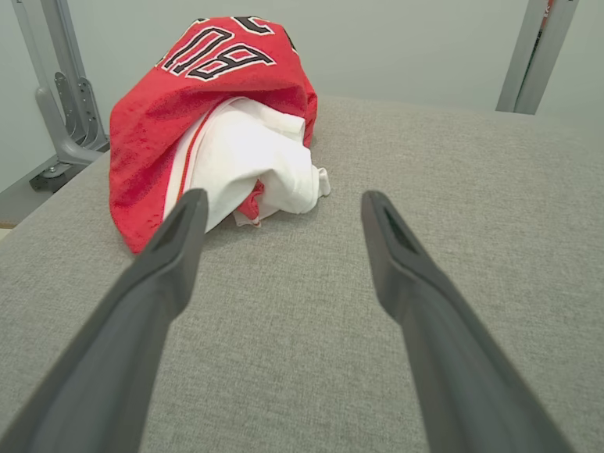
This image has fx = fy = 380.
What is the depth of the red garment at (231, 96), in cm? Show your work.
Actual size ~ 17.8 cm
Edge pixels: (110, 171), (297, 56)
Apparent size = sqrt((297 - 110)**2 + (171 - 56)**2) = 220 px
Distance = focal length * actual size / apparent size = 380 * 17.8 / 220 = 30.7 cm
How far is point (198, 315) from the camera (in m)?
0.226
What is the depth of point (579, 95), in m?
0.687
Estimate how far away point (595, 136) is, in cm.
39.7
